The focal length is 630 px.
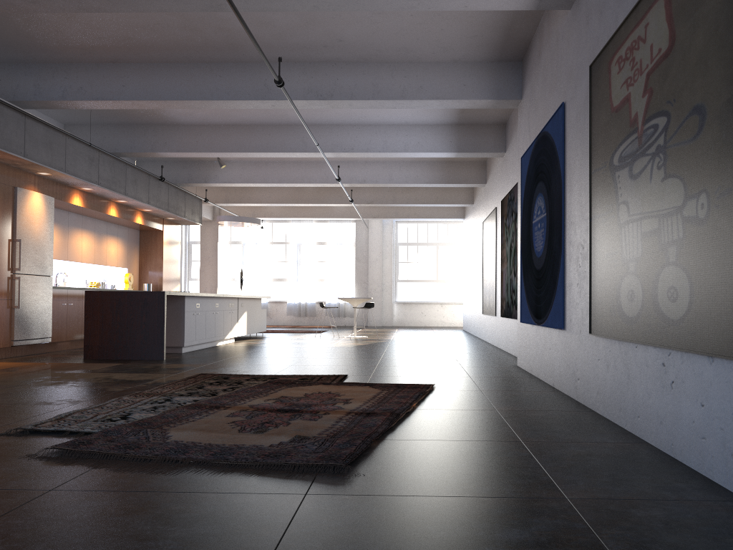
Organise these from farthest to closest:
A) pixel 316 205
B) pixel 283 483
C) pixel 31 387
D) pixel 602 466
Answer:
pixel 316 205, pixel 31 387, pixel 602 466, pixel 283 483

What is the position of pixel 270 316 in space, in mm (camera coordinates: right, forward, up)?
(-4398, 22618, -974)

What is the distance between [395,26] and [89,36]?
12.0ft

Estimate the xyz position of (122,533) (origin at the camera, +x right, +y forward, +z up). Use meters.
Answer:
(-0.95, 2.23, -0.86)

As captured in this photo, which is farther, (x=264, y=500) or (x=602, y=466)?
(x=602, y=466)

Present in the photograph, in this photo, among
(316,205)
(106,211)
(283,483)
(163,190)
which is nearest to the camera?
(283,483)

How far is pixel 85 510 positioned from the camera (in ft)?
8.10

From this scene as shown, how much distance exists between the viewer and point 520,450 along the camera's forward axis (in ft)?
11.6

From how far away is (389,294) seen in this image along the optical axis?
2251cm

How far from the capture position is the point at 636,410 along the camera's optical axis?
396cm

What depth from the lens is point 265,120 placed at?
1100 centimetres

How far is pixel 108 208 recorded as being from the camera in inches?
467

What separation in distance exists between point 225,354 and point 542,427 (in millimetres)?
6779

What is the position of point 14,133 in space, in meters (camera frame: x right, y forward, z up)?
(-4.94, 8.26, 2.02)

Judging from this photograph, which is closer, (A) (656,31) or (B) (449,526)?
(B) (449,526)

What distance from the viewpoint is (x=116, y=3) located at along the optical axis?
5.66m

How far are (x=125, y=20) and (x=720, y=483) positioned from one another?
24.0 feet

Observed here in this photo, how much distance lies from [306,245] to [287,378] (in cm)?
1633

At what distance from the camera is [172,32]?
292 inches

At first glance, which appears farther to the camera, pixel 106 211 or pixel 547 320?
pixel 106 211

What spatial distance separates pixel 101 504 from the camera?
100 inches

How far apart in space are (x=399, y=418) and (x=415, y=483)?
156cm

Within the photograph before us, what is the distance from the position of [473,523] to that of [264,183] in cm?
1266
